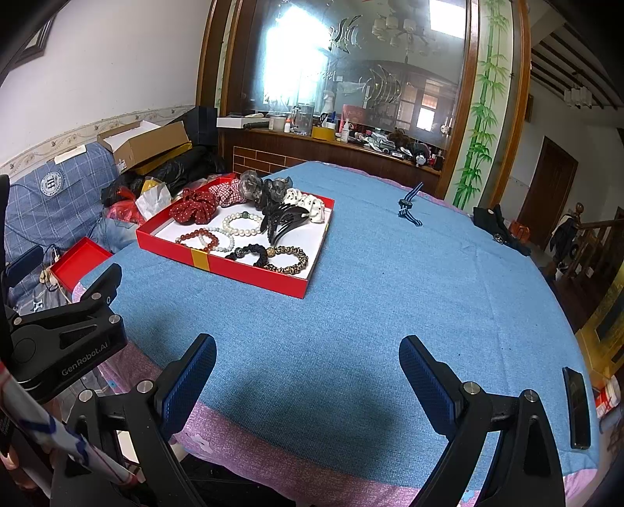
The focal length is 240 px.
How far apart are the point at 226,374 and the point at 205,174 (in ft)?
4.022

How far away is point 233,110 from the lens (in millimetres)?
1166

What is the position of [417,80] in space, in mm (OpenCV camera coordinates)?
(505, -865, 757)

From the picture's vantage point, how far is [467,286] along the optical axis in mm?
354

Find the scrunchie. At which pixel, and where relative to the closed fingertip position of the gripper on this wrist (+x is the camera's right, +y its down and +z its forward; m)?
[195, 207], offset (-0.183, -0.137, 0.220)

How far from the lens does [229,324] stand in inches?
9.24

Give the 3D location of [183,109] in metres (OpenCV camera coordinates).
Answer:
(-0.904, -1.163, 1.286)

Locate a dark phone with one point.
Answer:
(577, 406)

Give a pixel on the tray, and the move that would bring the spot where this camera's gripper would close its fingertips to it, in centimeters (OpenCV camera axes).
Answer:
[222, 269], offset (-10.5, -3.6, 15.2)

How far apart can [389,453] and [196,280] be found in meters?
0.280

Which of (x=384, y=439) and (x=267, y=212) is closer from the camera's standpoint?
(x=384, y=439)

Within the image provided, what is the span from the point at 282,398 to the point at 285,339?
6.4 centimetres

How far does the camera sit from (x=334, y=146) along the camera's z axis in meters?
0.936

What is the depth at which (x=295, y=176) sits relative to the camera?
0.669 meters

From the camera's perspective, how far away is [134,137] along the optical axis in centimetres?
70.9

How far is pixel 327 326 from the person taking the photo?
25.3 centimetres

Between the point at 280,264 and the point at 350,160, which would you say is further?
the point at 350,160

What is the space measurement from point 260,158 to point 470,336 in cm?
121.0

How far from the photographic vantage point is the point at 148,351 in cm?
18.5

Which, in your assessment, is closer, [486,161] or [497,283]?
[497,283]
